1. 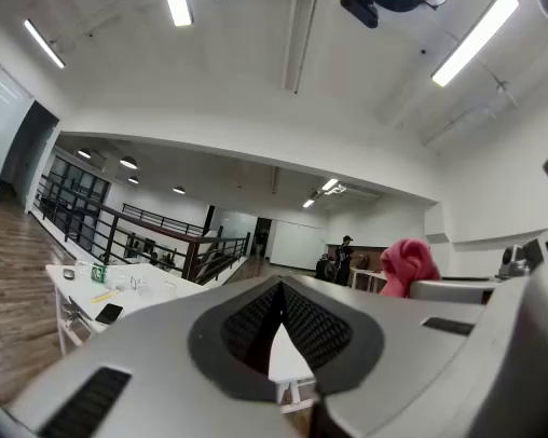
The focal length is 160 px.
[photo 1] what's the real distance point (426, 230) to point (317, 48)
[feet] 10.4 ft
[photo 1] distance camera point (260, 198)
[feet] 20.4 ft
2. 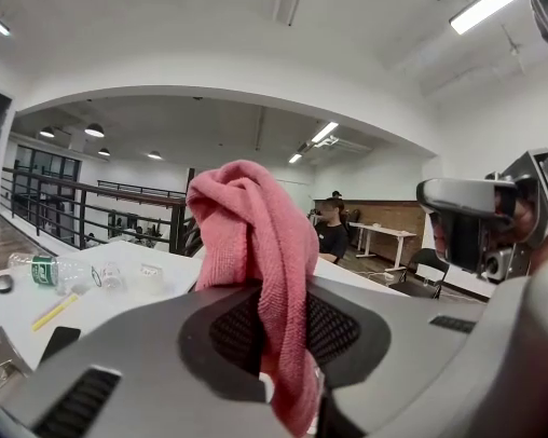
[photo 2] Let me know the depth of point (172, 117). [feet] 12.5 ft
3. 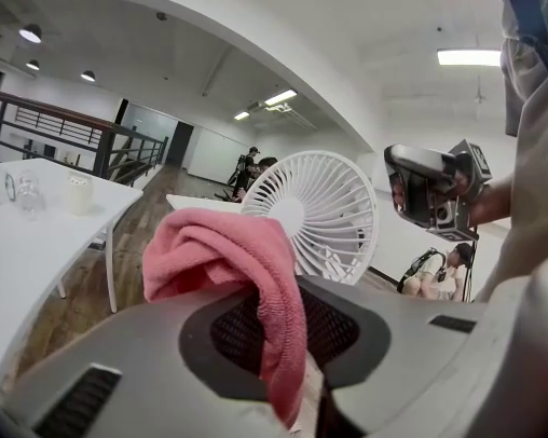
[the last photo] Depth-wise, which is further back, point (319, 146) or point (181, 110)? point (181, 110)
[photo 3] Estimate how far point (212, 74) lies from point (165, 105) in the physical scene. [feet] 7.0 ft
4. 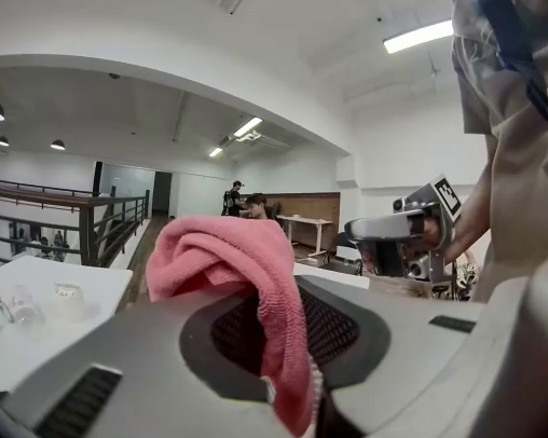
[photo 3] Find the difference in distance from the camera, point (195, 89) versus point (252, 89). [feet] 2.0 ft
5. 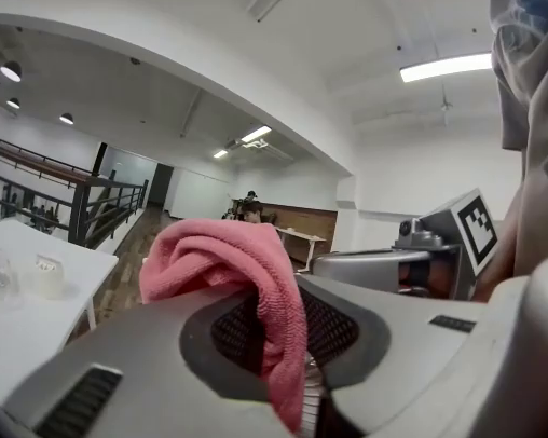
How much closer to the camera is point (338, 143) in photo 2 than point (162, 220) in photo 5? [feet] 4.3 ft
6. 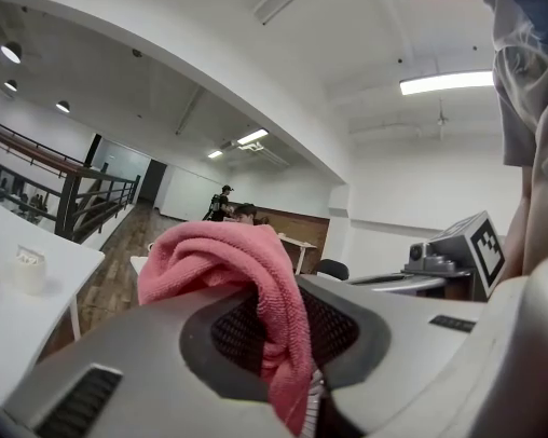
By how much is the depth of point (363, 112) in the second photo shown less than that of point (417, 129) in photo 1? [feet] 1.4 ft
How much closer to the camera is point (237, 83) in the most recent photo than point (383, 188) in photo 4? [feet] 4.0 ft
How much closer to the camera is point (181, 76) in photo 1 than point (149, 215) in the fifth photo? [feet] 9.6 ft
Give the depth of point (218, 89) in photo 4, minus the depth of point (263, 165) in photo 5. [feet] -13.7 ft
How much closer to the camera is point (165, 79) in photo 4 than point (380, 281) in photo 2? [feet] 4.6 ft
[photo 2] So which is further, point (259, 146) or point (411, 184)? point (259, 146)
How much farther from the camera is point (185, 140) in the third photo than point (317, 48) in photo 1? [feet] 12.4 ft
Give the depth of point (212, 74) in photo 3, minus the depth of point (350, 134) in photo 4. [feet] 2.4 ft
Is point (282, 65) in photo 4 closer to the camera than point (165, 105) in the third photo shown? yes
